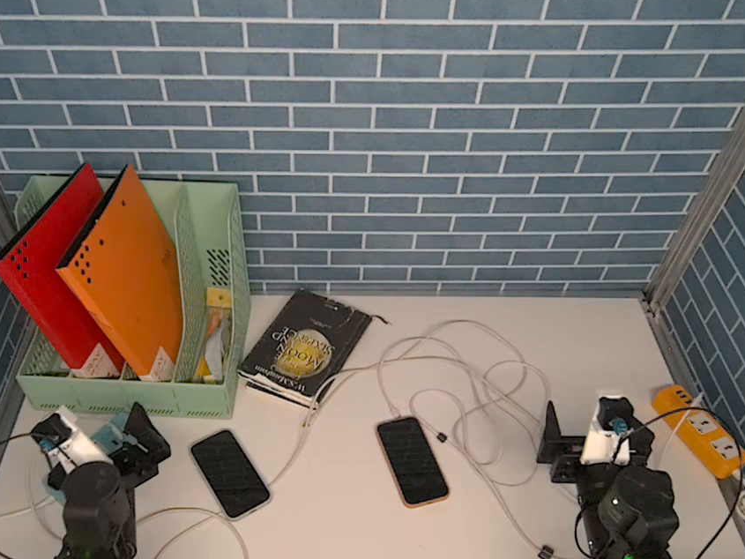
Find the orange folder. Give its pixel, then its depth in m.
(131, 267), 1.005 m
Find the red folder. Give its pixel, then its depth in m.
(26, 266), 0.876 m
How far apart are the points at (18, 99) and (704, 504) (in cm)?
119.4
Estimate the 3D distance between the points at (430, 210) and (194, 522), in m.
0.642
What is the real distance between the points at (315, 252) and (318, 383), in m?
0.274
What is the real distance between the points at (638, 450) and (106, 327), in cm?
71.2
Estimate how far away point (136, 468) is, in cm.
78.9
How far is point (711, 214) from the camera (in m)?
1.114
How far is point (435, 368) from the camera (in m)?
1.123
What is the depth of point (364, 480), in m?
0.978
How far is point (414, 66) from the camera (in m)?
0.927
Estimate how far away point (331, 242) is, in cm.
117.8
